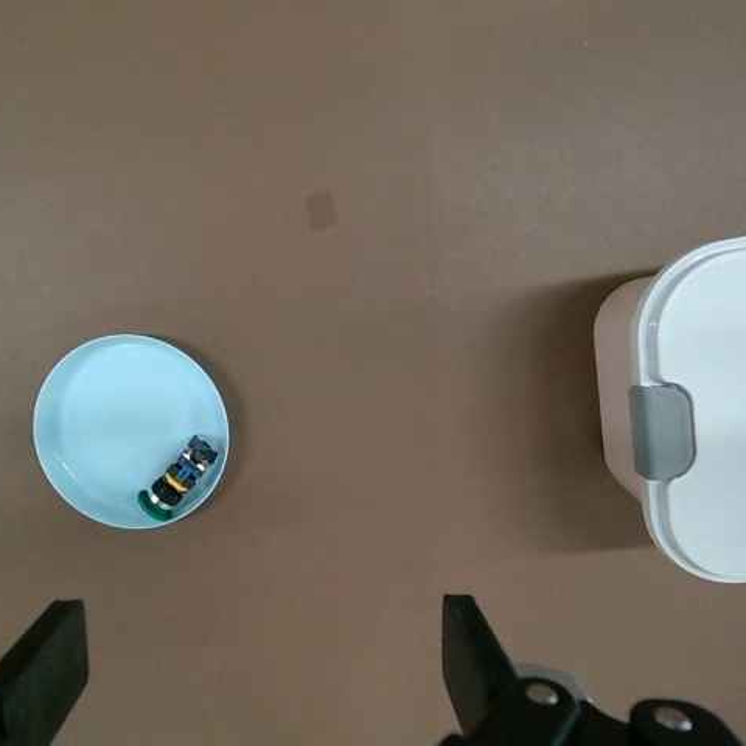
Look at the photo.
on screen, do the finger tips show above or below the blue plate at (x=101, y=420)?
below
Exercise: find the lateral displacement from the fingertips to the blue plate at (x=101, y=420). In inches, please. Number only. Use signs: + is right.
-7.3
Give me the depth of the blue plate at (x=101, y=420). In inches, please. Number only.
22.6
